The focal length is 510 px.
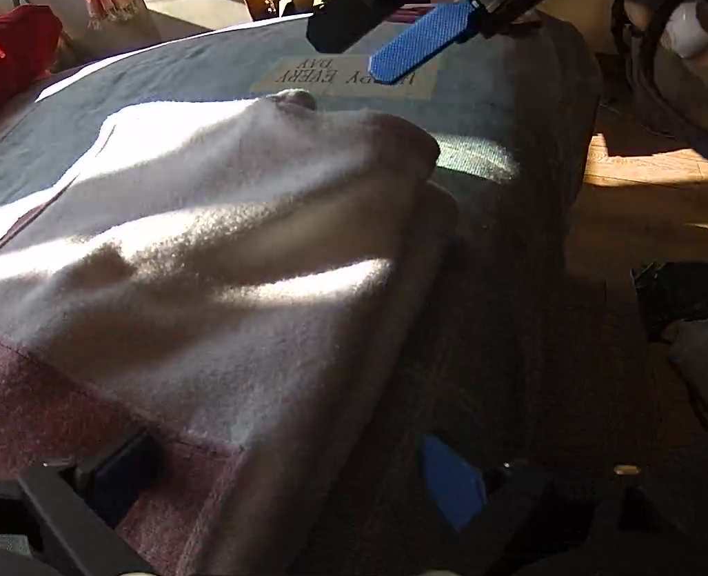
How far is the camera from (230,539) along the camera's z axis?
0.131m

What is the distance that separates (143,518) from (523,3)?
0.851 feet

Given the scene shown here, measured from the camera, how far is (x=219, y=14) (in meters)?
1.605

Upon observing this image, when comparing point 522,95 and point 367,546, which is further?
point 522,95

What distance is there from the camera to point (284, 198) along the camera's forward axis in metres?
0.199

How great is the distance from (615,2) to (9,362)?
151.0 centimetres

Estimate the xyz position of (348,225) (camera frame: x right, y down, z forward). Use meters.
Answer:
(-0.002, -0.025, 0.205)

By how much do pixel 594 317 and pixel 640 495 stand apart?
0.807 m

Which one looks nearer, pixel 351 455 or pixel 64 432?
pixel 64 432

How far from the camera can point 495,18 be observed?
216mm

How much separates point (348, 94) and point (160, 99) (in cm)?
21.2

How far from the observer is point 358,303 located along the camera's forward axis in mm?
192

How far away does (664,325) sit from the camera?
757 millimetres

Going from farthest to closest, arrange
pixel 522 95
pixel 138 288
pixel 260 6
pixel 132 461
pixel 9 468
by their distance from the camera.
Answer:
pixel 260 6
pixel 522 95
pixel 138 288
pixel 9 468
pixel 132 461

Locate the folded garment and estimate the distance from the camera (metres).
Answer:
(182, 290), 0.192 metres

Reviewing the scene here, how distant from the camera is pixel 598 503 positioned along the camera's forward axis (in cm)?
8.1

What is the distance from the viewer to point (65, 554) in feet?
0.193

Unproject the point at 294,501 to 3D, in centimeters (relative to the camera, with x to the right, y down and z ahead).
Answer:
(-1.7, 6.4, 14.6)
